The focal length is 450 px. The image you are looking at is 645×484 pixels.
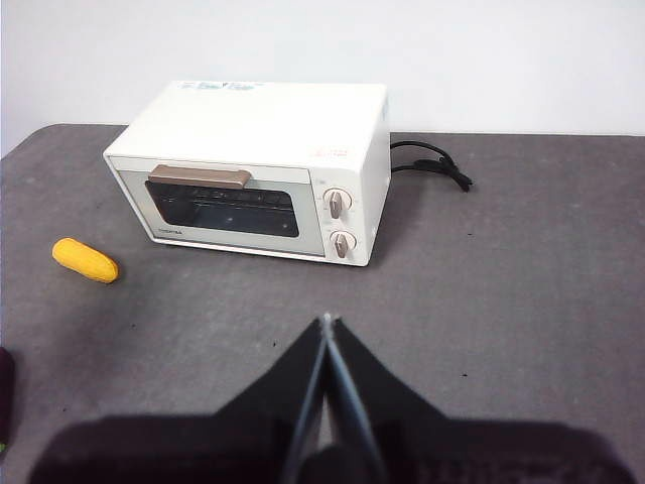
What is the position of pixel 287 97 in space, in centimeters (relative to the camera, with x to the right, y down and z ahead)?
(-6.3, -21.0, 66.5)

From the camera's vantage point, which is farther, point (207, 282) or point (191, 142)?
point (207, 282)

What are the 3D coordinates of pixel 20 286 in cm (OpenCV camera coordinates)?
(-49.7, 7.4, 73.2)

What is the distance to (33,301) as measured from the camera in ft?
2.318

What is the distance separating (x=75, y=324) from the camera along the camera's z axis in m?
0.670

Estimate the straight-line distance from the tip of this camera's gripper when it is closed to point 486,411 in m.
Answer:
0.460

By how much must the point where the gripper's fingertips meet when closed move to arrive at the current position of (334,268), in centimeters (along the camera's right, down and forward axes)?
(0.6, 1.7, 56.1)

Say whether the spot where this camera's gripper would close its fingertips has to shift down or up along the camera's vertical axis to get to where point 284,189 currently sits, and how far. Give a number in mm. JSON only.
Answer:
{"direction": "up", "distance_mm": 92}

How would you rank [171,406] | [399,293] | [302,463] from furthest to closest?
1. [399,293]
2. [171,406]
3. [302,463]

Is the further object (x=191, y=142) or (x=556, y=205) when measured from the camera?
(x=556, y=205)

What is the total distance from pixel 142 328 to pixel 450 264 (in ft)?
1.502

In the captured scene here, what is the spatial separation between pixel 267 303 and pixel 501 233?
376mm

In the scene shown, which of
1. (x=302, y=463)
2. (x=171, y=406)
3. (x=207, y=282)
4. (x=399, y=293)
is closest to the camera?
(x=302, y=463)

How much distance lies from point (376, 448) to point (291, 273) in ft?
2.067

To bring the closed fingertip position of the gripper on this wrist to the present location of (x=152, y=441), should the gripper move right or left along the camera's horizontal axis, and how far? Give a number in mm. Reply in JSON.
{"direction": "left", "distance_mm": 21}

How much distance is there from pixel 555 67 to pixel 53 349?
911mm

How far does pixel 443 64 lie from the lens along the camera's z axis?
0.825 metres

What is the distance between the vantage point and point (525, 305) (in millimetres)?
615

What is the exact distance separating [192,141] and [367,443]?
0.589 meters

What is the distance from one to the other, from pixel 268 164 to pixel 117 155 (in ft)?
0.713

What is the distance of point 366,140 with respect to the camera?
1.879 feet

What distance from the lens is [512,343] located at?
1.895 feet

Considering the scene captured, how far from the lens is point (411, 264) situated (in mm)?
686

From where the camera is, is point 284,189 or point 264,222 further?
point 264,222

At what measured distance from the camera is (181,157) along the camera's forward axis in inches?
23.10

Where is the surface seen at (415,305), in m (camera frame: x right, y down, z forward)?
(0.119, 0.090, 0.635)

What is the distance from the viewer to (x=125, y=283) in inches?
28.17
